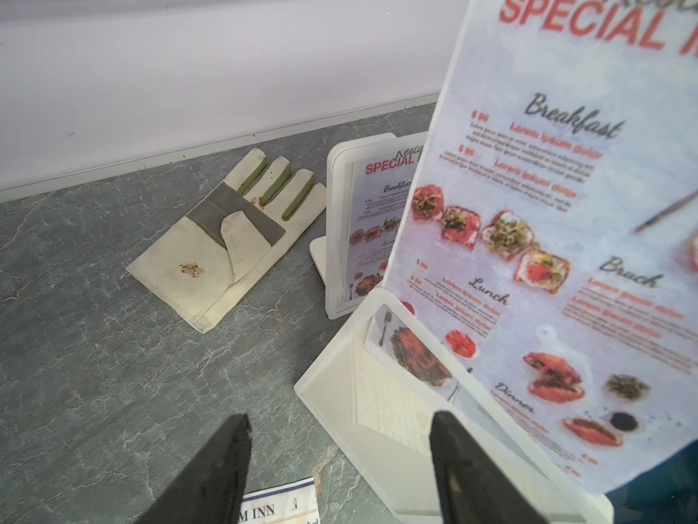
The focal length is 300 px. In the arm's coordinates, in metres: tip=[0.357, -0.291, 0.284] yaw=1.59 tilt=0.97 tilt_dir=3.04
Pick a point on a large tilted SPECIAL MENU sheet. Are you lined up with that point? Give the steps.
Large tilted SPECIAL MENU sheet: at (572, 253)
Going straight down, the gripper lands at: (295, 431)
Offset right in the picture ~ 0.095 m
Offset up in the picture ~ 0.059 m
Picture right, in the arm's axes = (cos(yaw), sin(yaw)) = (cos(1.59), sin(1.59)) = (-0.019, 1.000)
Picture up, in the arm's axes = (-sin(yaw), cos(yaw)) = (-1.000, -0.019)
Move = offset right * picture right + offset up * picture up = 0.095 * (-0.019, 1.000) + 0.059 * (-1.000, -0.019) = (-0.061, 0.094) m
New position = tip + move = (0.357, -0.291) + (-0.061, 0.094) = (0.296, -0.197) m
Distance to move = sqrt((-0.061)**2 + 0.094**2) = 0.112 m
Lined up (within 0.02 m)? 0.112 >= 0.02, so no
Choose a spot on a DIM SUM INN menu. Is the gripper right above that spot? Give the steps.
DIM SUM INN menu: at (279, 506)
Going straight down, the gripper lands at: (295, 431)
Offset right in the picture ~ -0.013 m
Offset up in the picture ~ -0.063 m
Picture right, in the arm's axes = (cos(yaw), sin(yaw)) = (cos(1.59), sin(1.59)) = (-0.019, 1.000)
Picture up, in the arm's axes = (-sin(yaw), cos(yaw)) = (-1.000, -0.019)
Move = offset right * picture right + offset up * picture up = -0.013 * (-0.019, 1.000) + (-0.063) * (-1.000, -0.019) = (0.063, -0.012) m
New position = tip + move = (0.357, -0.291) + (0.063, -0.012) = (0.420, -0.303) m
Distance to move = sqrt(0.063**2 + (-0.012)**2) = 0.064 m
Lined up (within 0.02 m)? 0.064 >= 0.02, so no
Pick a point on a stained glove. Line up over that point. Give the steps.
Stained glove: at (222, 249)
Going straight down, the gripper lands at: (295, 431)
Offset right in the picture ~ -0.107 m
Offset up in the picture ~ 0.200 m
Picture right, in the arm's axes = (cos(yaw), sin(yaw)) = (cos(1.59), sin(1.59)) = (-0.019, 1.000)
Picture up, in the arm's axes = (-sin(yaw), cos(yaw)) = (-1.000, -0.019)
Move = offset right * picture right + offset up * picture up = -0.107 * (-0.019, 1.000) + 0.200 * (-1.000, -0.019) = (-0.198, -0.111) m
New position = tip + move = (0.357, -0.291) + (-0.198, -0.111) = (0.159, -0.402) m
Distance to move = sqrt((-0.198)**2 + (-0.111)**2) = 0.227 m
Lined up to begin with (within 0.02 m)? 0.227 >= 0.02, so no
